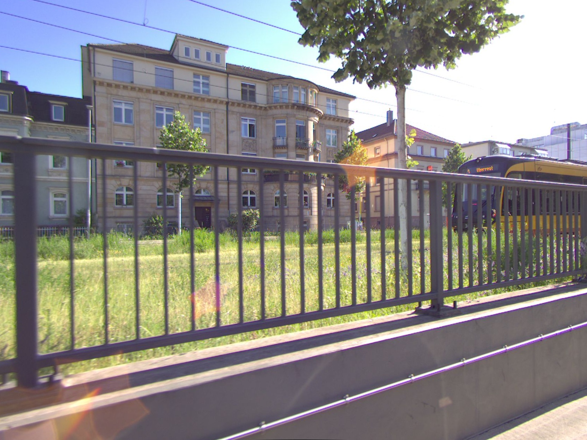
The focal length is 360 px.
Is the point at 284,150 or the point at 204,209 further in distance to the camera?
the point at 284,150

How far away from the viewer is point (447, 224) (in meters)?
2.83

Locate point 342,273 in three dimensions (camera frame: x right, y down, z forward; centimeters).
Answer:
(74, 77, 538)

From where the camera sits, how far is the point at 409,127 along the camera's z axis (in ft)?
14.6

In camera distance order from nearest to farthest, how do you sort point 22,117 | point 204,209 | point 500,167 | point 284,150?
point 204,209 → point 500,167 → point 22,117 → point 284,150

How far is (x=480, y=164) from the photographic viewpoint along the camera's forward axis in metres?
13.1

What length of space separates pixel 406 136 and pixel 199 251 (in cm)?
886

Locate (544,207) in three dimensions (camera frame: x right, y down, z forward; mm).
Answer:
(2459, -120, 3472)

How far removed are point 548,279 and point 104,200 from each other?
114 ft

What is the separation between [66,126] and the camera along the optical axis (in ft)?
103

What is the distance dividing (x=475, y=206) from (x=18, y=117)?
35.3 meters

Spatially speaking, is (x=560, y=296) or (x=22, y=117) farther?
(x=22, y=117)

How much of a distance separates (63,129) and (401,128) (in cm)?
3448

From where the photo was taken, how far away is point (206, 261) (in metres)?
9.33

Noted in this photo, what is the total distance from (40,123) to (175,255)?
27.7 metres

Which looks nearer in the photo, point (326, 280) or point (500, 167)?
point (326, 280)

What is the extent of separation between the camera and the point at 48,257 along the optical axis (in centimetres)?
1086

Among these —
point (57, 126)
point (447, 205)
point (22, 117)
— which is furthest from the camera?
point (57, 126)

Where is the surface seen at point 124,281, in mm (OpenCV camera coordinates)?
(-2719, 961, 5892)

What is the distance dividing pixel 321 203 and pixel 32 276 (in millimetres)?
38131

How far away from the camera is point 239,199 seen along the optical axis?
38601mm

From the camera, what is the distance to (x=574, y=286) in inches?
135

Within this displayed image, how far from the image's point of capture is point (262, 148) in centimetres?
3987
